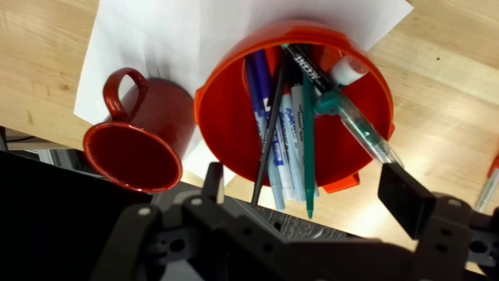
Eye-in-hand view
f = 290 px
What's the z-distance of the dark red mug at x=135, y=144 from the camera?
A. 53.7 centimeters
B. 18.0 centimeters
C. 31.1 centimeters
C

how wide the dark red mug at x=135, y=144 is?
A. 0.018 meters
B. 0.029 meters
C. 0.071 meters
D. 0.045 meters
C

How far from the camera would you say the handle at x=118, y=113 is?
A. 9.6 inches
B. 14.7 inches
A

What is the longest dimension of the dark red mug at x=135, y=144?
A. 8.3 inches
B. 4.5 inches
B

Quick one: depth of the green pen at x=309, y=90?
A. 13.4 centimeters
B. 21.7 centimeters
B

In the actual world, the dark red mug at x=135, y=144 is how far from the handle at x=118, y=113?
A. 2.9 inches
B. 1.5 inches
A

